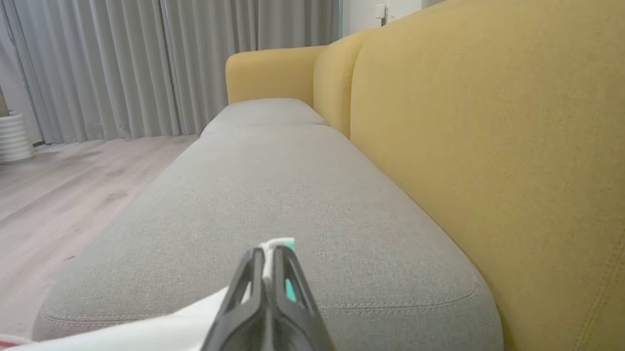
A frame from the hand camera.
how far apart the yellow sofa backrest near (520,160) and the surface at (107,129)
I'd say 3750 mm.
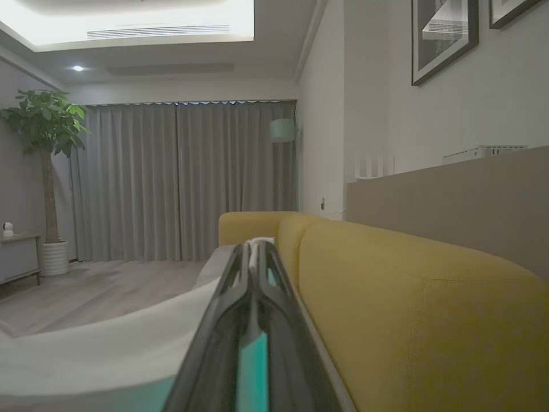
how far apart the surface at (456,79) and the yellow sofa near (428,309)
I'd say 1158 mm.
